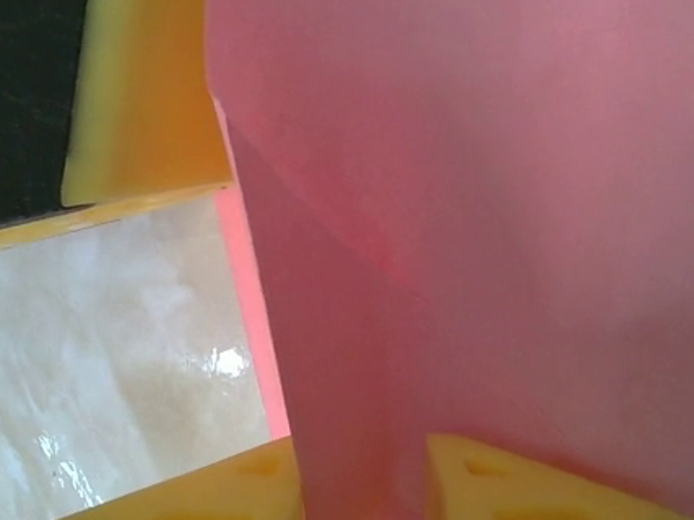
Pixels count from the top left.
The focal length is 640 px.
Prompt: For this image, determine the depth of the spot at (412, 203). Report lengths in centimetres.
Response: 8.8 cm

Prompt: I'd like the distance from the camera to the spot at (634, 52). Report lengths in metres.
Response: 0.070 m

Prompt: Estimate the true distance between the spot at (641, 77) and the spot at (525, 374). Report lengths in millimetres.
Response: 39 mm

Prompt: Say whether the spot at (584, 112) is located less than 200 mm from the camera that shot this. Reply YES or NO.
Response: YES

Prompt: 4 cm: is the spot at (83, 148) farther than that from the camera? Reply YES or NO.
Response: YES

